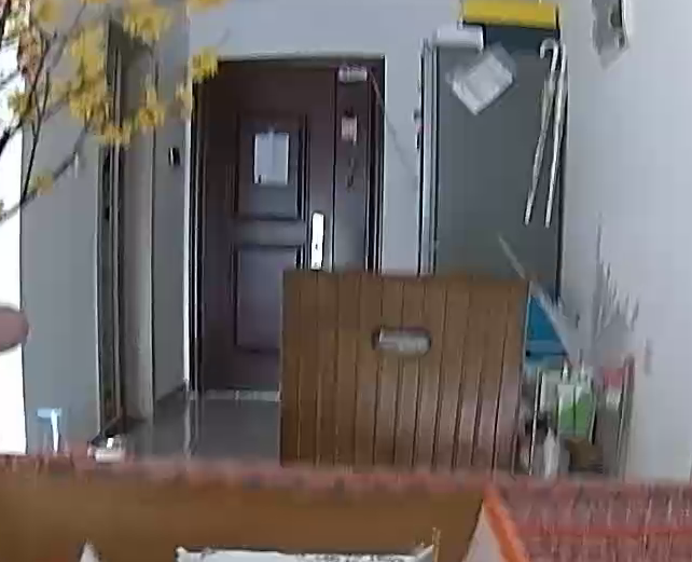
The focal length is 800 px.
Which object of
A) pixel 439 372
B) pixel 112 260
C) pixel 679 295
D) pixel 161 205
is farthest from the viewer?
pixel 161 205

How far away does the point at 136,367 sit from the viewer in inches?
153.48

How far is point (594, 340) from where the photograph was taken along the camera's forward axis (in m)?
2.462

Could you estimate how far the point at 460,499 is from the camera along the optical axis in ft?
1.378

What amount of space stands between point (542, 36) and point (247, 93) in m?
2.216

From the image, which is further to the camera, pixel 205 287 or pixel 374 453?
pixel 205 287

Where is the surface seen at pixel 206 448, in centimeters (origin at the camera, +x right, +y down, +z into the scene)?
(-65.6, 77.6, 367.0)

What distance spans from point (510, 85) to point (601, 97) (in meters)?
0.663

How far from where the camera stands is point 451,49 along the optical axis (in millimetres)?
3123

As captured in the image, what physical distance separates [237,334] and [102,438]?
5.019ft

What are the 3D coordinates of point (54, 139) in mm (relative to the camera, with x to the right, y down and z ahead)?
(-1173, -614, 3113)

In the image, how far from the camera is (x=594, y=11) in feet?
8.016

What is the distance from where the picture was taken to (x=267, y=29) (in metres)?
4.734

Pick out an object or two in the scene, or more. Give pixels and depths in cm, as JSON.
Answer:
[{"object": "box", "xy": [226, 518], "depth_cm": 42.6}]

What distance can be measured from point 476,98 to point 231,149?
7.061ft

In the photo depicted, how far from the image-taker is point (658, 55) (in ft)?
6.160

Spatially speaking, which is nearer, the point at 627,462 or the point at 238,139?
the point at 627,462

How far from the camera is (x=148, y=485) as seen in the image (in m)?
0.428
